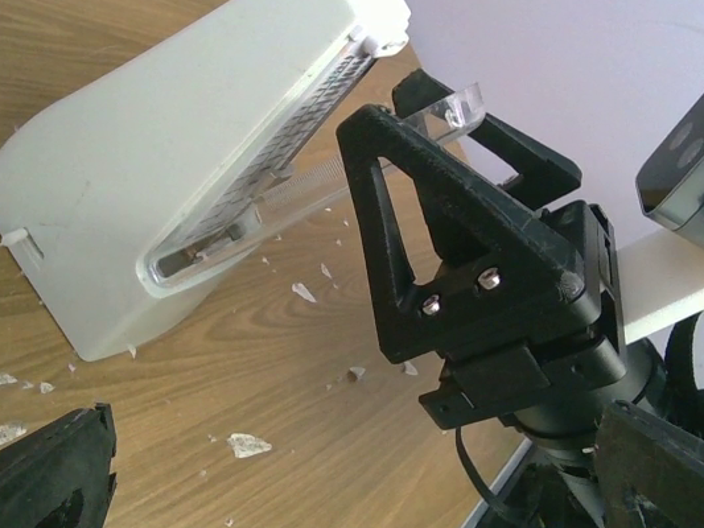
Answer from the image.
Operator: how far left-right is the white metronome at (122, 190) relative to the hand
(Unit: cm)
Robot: 8.8 to the left
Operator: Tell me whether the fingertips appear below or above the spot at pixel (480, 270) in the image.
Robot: Below
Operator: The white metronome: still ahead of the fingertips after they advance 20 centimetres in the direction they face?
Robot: Nope
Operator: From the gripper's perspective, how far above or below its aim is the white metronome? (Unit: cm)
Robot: 0.7 up
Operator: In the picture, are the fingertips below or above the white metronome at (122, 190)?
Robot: Below
